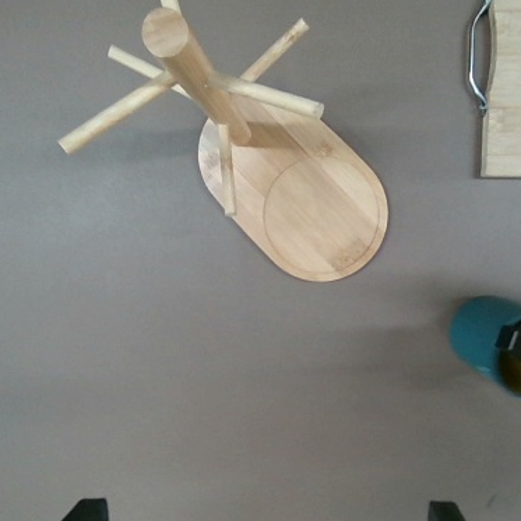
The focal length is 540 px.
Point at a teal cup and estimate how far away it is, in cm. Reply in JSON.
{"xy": [482, 334], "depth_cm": 49.1}
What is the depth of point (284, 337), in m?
0.593
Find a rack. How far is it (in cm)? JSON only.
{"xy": [299, 196], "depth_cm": 55.9}
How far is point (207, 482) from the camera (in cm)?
62.3
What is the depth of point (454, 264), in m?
0.576
